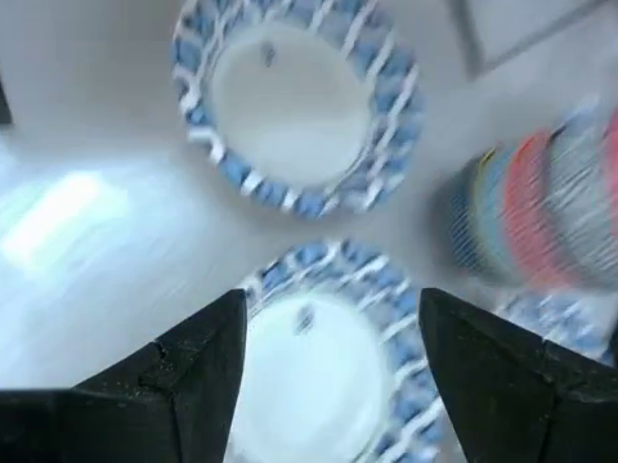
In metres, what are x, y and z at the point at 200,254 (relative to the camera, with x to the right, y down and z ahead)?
(-0.073, 0.015, 0.275)

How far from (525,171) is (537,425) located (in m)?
0.249

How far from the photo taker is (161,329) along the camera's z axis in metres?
0.258

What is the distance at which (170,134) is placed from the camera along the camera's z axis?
0.275 metres

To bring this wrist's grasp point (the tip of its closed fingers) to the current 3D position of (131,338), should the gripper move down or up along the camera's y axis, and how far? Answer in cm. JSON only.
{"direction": "down", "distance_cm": 4.6}

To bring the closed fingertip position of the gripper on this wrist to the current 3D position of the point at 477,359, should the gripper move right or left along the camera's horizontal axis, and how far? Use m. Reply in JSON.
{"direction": "right", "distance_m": 0.025}

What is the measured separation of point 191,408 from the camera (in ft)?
0.213

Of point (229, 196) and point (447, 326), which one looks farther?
point (229, 196)

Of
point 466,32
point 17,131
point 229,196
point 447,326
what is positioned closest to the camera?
point 447,326

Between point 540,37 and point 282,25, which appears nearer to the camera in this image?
point 282,25

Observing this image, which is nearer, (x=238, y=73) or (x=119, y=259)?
(x=119, y=259)

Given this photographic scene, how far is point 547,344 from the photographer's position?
0.246 feet

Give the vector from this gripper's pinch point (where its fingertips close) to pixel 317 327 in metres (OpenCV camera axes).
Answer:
(-0.001, 0.049, 0.190)

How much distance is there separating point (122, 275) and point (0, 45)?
0.151 metres

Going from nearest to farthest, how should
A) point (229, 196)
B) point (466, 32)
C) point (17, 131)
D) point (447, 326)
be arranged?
1. point (447, 326)
2. point (17, 131)
3. point (229, 196)
4. point (466, 32)

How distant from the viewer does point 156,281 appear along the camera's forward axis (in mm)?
260

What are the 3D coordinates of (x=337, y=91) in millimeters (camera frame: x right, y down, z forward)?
(23, -114, 343)

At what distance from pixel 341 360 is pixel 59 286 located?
0.193m

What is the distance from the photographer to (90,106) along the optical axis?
25.3 centimetres

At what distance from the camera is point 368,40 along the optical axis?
0.331 m

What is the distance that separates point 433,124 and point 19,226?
33.5cm

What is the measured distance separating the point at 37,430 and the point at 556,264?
0.300m

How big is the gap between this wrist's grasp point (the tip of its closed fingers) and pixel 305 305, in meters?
0.191

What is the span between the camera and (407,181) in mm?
366

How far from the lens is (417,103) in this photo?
1.079ft

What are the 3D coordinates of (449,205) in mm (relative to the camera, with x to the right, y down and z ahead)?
(116, -22, 347)

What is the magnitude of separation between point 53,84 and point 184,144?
8.4cm
